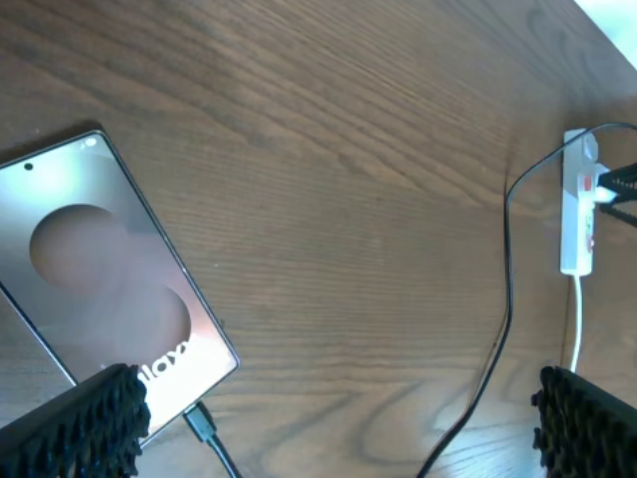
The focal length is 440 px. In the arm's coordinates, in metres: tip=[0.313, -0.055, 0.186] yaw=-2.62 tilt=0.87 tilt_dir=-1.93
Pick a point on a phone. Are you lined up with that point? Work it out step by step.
Phone: pixel (50, 217)
Spot straight below the gripper: (115, 311)
Offset right in the image ≈ -0.032 m
Offset up in the image ≈ 0.049 m
Image right, in the arm's axes = (cos(yaw), sin(yaw)) = (cos(-2.62), sin(-2.62)) = (-0.867, -0.498)
Image up, in the arm's axes = (-sin(yaw), cos(yaw)) = (0.498, -0.867)
Move = offset right × image right + offset up × image up = -0.032 × (-0.867, -0.498) + 0.049 × (0.498, -0.867) = (0.052, -0.027) m
Target = tip + move = (0.313, -0.055) + (0.052, -0.027) = (0.365, -0.082) m
Distance to move = √(0.052² + (-0.027)²) = 0.059 m
Lined up (within 0.02 m)? 0.059 ≥ 0.02, so no
